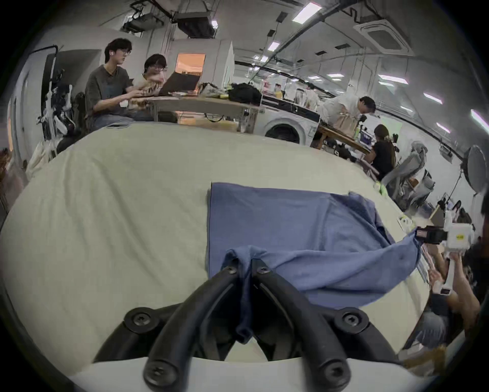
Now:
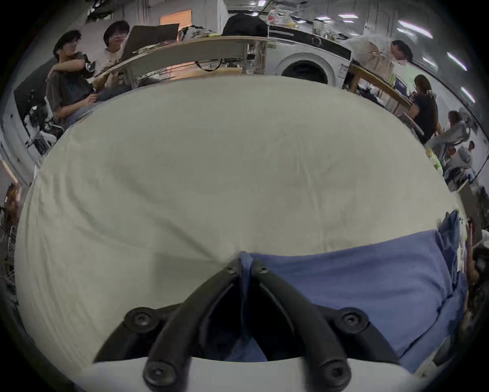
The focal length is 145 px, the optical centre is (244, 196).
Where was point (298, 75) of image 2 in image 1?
[278, 135]
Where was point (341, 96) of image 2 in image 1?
[302, 151]
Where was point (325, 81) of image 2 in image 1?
[298, 140]
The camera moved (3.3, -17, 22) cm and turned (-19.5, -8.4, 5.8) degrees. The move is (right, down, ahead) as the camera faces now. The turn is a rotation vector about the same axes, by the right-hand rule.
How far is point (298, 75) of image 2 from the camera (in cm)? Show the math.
In image 1: (278, 135)
Lens distortion: too large to triangulate
Depth by eye ≈ 68.5 cm
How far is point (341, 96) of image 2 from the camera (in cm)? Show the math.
In image 1: (302, 151)
Lens distortion: too large to triangulate
Depth by eye ≈ 39.4 cm
